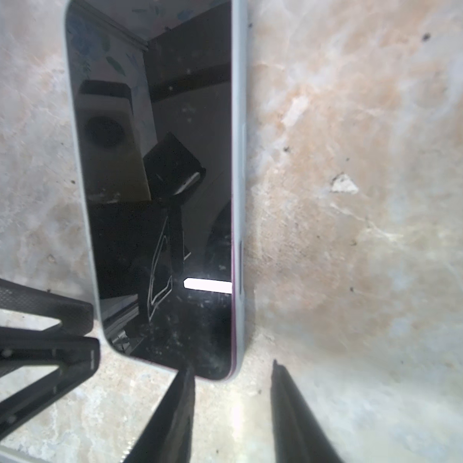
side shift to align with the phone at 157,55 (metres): left by 0.027
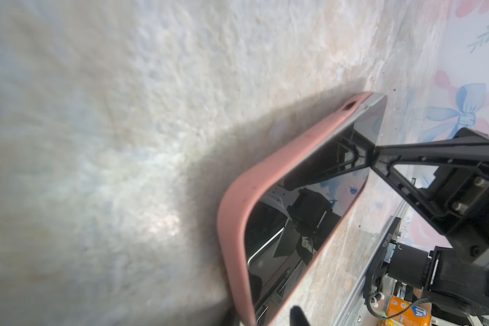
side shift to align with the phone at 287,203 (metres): right by 0.011
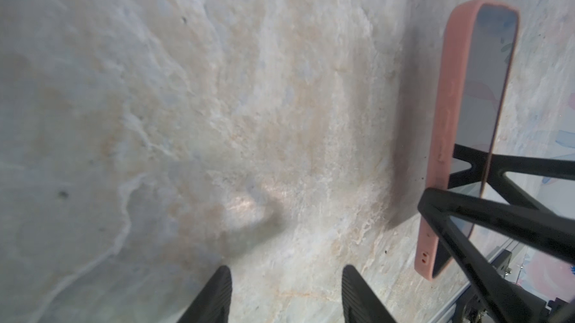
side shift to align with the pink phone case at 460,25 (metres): right by 0.079
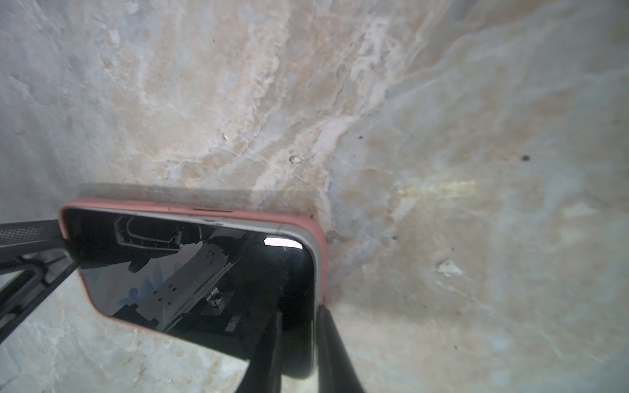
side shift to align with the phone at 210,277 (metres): left by 0.042
